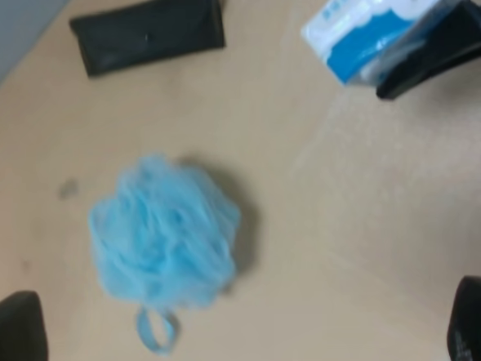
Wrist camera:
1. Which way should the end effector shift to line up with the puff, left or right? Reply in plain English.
Going by the photo, left.
